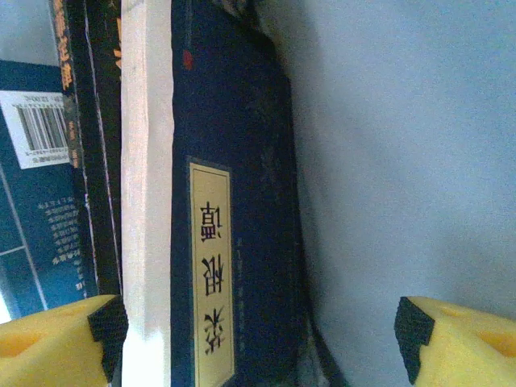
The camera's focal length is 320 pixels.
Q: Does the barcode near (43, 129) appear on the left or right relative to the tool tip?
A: Looks like left.
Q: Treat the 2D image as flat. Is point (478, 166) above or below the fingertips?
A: Point (478, 166) appears above the fingertips in the 2D image.
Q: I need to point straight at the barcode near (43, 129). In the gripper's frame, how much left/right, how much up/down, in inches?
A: You'd move 3.6 inches left and 1.5 inches up.
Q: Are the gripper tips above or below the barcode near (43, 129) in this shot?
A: The gripper tips appear below the barcode near (43, 129) in the shot.
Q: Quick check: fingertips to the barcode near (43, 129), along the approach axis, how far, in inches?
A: That'd be 2.4 inches.
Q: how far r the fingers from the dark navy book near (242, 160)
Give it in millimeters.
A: Approximately 74 millimeters.
